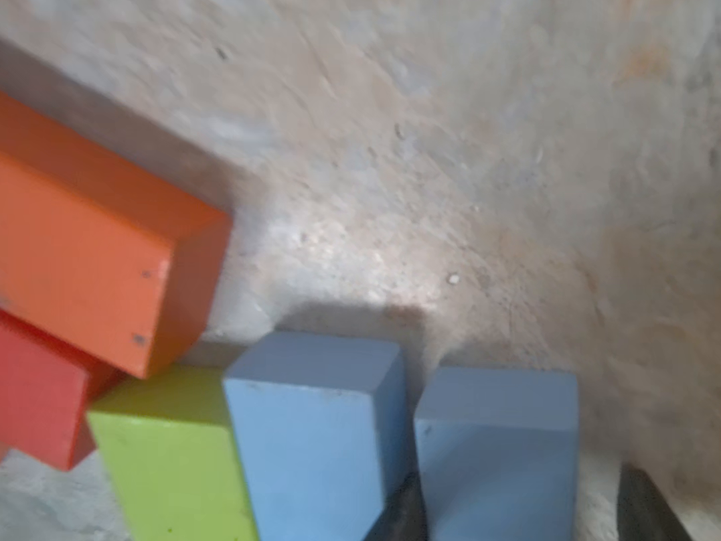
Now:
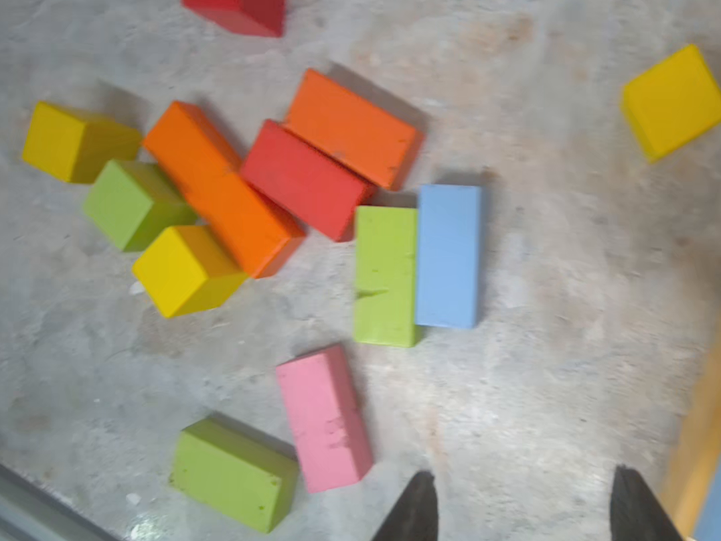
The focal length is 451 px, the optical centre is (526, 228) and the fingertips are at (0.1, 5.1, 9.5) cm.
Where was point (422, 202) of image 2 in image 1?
[235, 412]
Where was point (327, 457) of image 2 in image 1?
out of view
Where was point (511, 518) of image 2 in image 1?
out of view
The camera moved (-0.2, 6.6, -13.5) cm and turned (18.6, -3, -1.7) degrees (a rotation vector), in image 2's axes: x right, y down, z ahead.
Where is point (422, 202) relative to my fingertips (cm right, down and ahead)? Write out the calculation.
In image 1: (235, 412)
Lens distortion: small
With the camera's turn undone = (235, 412) rotated by (-18.6, 3, 1.7) degrees = (202, 594)
Parallax in y = 594 - 202 = 392 px
Pixels from centre = 594 - 228 = 366 px
Depth = (focal length * move down - pixels from centre * move ahead) / parallax = (451 * 6.6 - 366 * (-13.5)) / 392 = (2976.6 - (-4941)) / 392 = 7917.6 / 392 = 20.2 cm
Right of the camera = (x - centre x) * depth / focal length = (422 - 526) * 20.2 / 451 = -4.7 cm
Down from the camera = (y - centre y) * depth / focal length = (202 - 228) * 20.2 / 451 = -1.2 cm
Offset = (right, down, depth) - fingertips = (-4.7, -1.2, 20.2) - (0.1, 5.1, 9.5) = (-4.8, -6.3, 10.7) cm
Between the fingers? no
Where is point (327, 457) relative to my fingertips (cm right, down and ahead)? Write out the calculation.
In image 1: out of view, so can't triangulate
Depth ≈ 21.7 cm
Right of the camera ≈ -9.6 cm
Down from the camera ≈ 10.3 cm
Offset = (right, down, depth) - fingertips = (-9.6, 10.3, 21.7) - (0.1, 5.1, 9.5) = (-9.7, 5.2, 12.2) cm
Between the fingers? no
